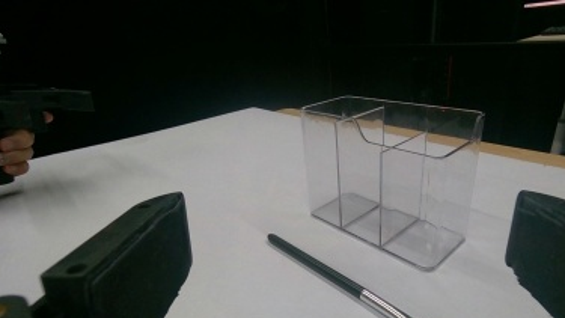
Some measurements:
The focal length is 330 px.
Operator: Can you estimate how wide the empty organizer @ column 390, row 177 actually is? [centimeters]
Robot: 13.3 centimeters.
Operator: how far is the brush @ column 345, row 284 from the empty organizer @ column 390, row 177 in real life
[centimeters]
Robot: 7.8 centimeters.
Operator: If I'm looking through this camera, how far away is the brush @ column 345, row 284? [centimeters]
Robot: 21.8 centimeters.
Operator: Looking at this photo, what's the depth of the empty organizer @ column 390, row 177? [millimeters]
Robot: 221 millimeters.
